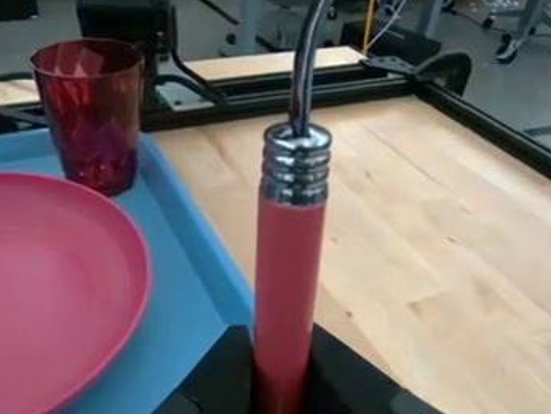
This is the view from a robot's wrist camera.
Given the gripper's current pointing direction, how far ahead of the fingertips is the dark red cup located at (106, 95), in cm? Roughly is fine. 31
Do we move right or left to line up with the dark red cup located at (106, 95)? left
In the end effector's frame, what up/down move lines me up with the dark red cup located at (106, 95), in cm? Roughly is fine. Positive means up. 3
